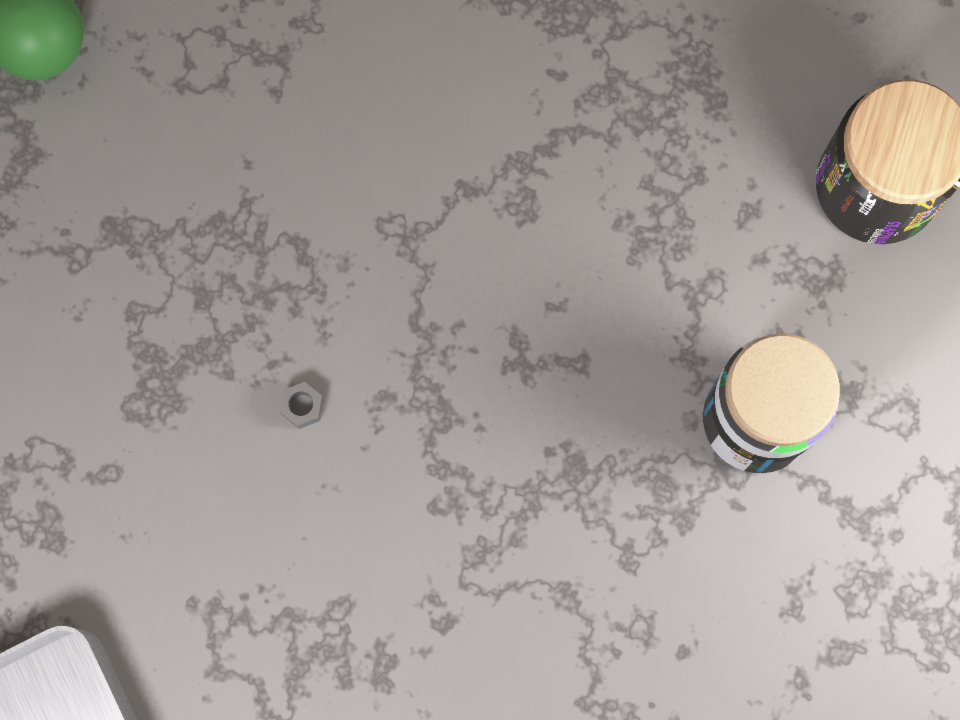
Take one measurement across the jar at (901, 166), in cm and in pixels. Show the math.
Real size: about 8.2 cm
Edges: (836, 129), (951, 194)
Size in the image = sqrt((951 - 836)^2 + (194 - 129)^2) = 132 px
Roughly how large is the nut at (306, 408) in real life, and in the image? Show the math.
Real size: about 3.0 cm
Edges: (283, 390), (319, 419)
Size in the image = sqrt((319 - 283)^2 + (419 - 390)^2) = 46 px
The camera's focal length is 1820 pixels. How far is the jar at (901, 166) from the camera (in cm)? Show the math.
Distance = focal length * real size / size in the image = 1820 * 8.2 / 132 = 113.1 cm
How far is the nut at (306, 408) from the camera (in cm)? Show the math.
Distance = focal length * real size / size in the image = 1820 * 3.0 / 46 = 118.7 cm
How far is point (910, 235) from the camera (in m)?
1.209
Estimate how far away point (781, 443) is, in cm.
108.2
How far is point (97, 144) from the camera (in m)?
1.242
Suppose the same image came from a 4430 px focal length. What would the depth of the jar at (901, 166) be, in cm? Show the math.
Distance = focal length * real size / size in the image = 4430 * 8.2 / 132 = 275.2 cm
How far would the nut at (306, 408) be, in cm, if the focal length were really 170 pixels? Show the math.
Distance = focal length * real size / size in the image = 170 * 3.0 / 46 = 11.1 cm
